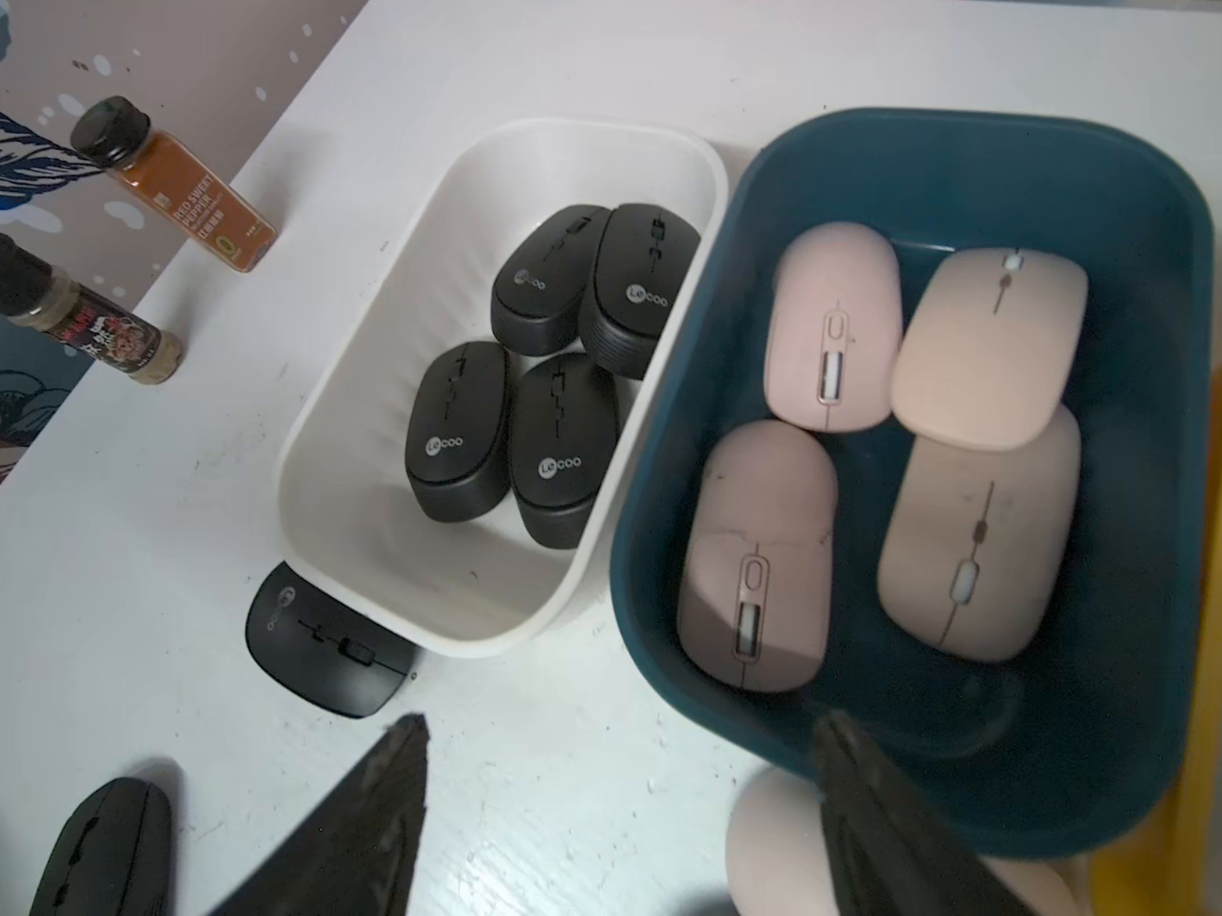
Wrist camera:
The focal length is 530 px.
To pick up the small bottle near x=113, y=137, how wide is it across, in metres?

0.041 metres

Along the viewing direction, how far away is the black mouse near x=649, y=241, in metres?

0.269 metres

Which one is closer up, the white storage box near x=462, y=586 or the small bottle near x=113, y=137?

the white storage box

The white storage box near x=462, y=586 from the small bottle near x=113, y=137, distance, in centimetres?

33.2 centimetres

